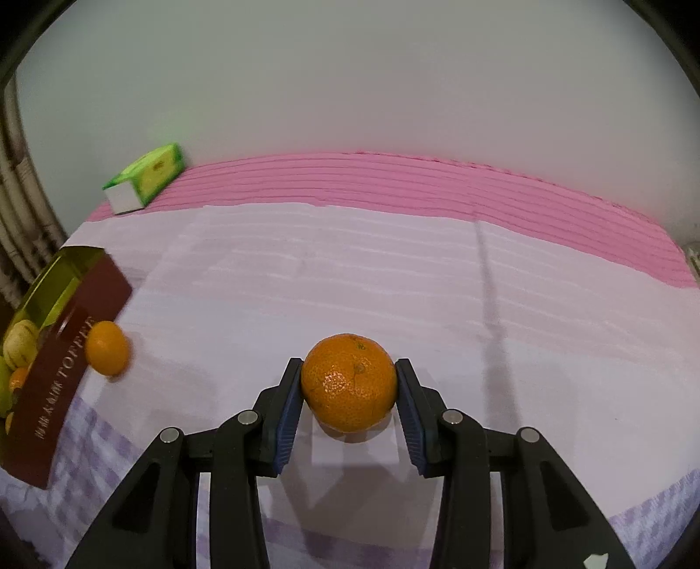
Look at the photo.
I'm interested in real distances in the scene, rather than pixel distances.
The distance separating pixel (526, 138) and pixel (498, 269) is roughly 24.3 cm.
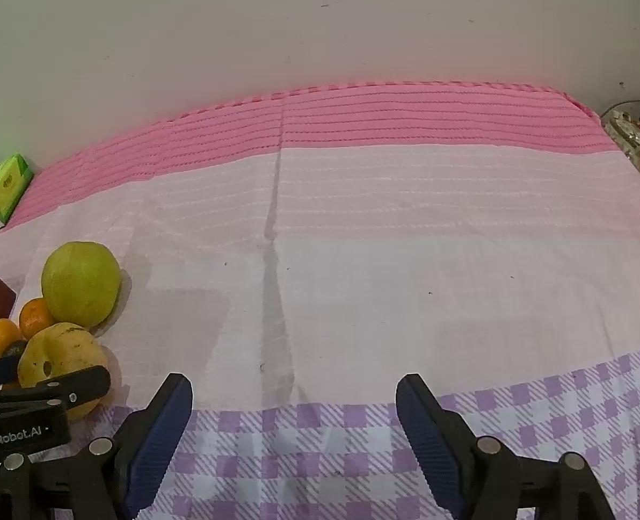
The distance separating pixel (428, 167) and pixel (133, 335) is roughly 28.0 cm.
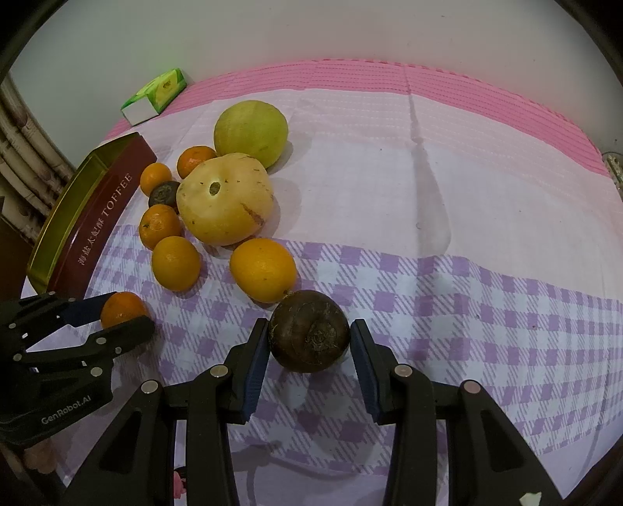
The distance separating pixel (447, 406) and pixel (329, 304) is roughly 7.2 cm.
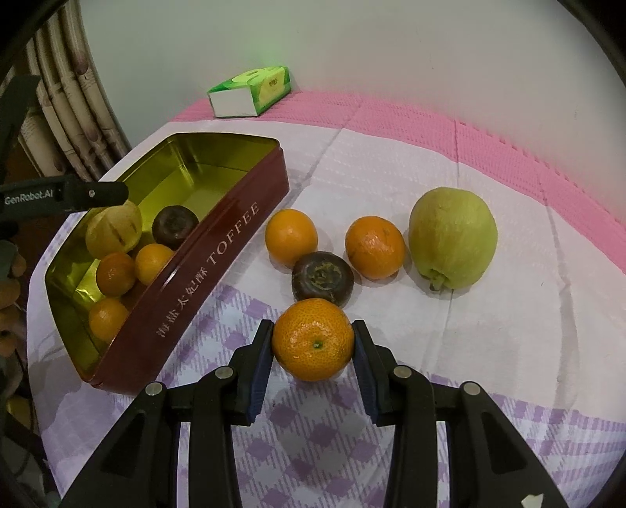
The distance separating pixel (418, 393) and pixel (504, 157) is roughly 36.4 cm.
